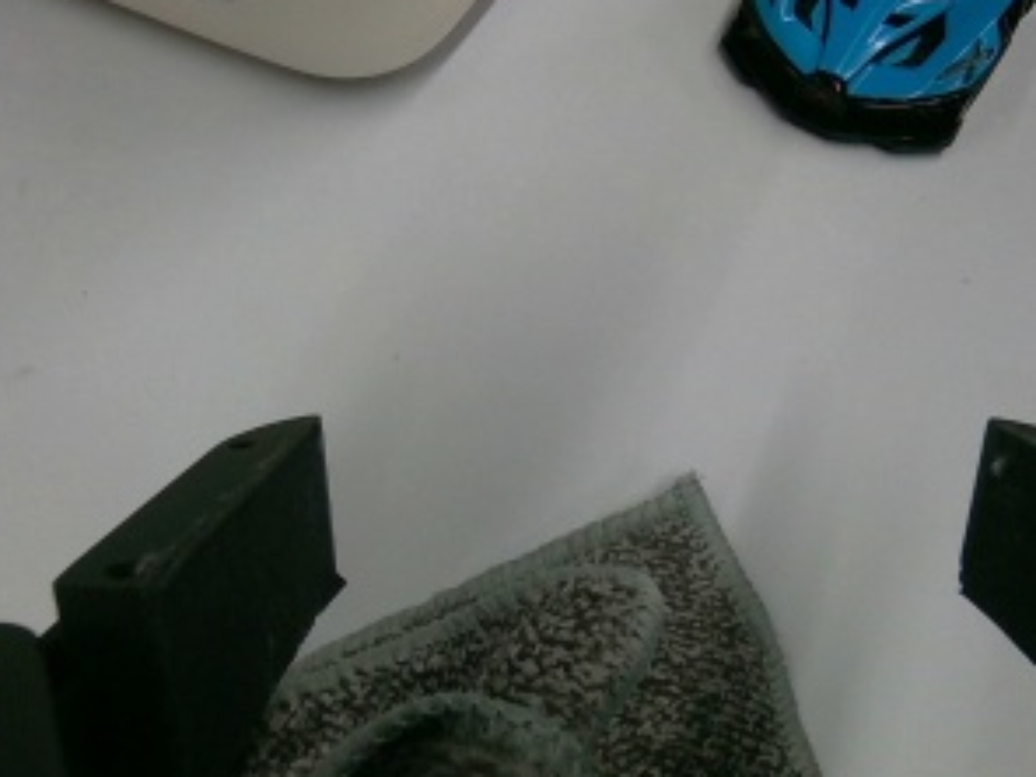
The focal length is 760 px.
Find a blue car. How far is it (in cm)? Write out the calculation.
Position in the image: (873, 57)
Endpoints: (733, 66), (992, 66)
Size in the image = 992 - 733 = 259 px
Real size ~ 6.4 cm
Distance = focal length * real size / size in the image = 760 * 6.4 / 259 = 18.8 cm
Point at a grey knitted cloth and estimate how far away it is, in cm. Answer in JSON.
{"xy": [561, 694], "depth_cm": 9.9}
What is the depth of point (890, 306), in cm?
18.1
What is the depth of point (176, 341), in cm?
17.2
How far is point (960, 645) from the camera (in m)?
0.149
